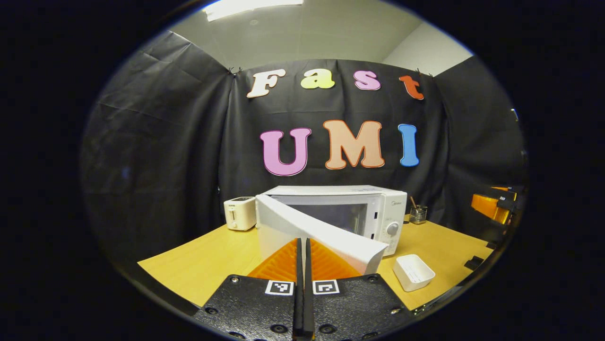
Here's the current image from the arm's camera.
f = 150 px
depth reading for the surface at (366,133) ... 770 mm
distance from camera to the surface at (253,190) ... 884 mm
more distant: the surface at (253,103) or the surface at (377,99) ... The surface at (253,103)
